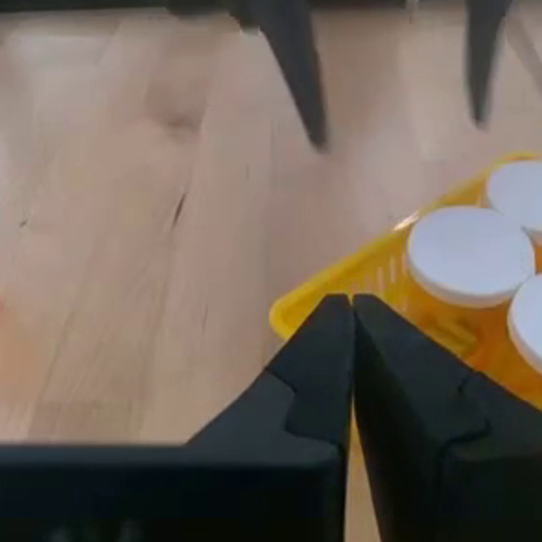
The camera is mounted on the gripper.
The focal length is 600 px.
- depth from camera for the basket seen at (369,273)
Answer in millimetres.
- 239 mm
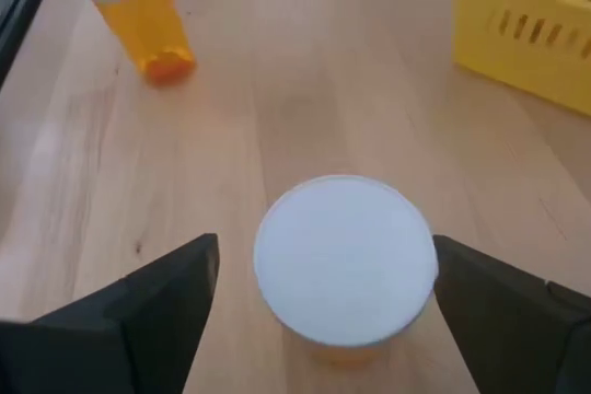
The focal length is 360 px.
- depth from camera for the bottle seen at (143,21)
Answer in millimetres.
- 202 mm
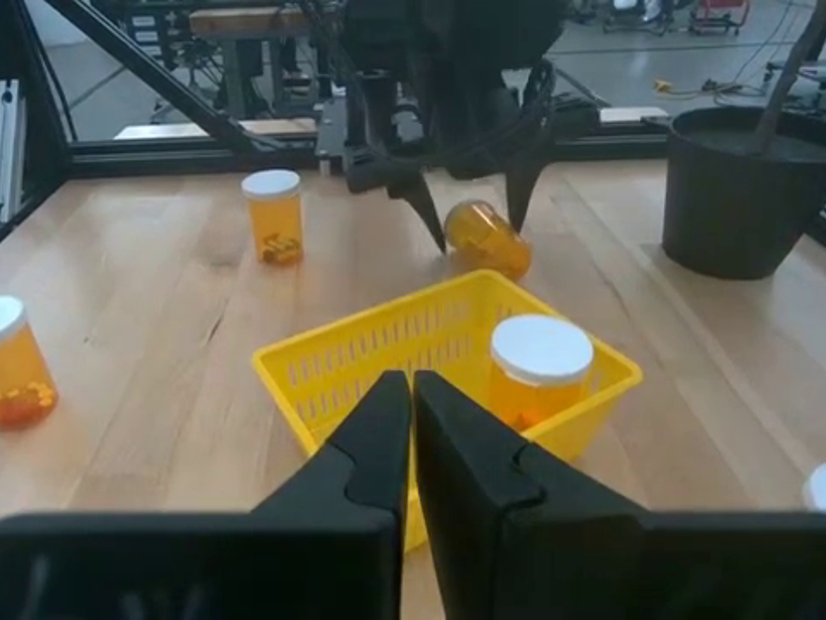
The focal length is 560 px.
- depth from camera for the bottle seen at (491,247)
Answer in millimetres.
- 424 mm
